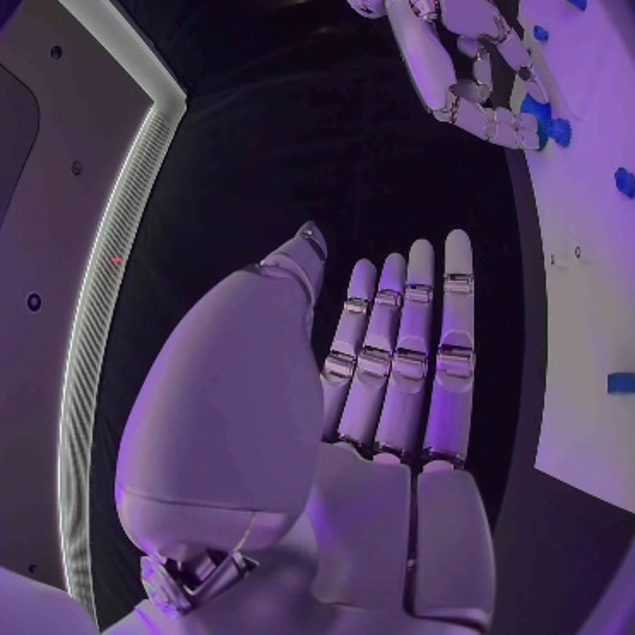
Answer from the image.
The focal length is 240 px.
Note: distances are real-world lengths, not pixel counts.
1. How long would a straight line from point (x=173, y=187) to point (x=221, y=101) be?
The distance is about 54.5 cm.
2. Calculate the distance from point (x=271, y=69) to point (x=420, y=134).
Somewhere around 93.2 cm.
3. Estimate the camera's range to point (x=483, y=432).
Depth: 45.0 cm.
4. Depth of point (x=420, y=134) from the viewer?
68.6 cm, roughly.
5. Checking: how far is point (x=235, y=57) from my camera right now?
I'd estimate 106.5 cm.
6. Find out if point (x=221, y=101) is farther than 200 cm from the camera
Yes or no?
no
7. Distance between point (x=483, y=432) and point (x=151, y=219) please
Estimated: 158.0 cm.
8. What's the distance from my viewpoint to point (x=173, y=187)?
The depth is 104.3 cm.
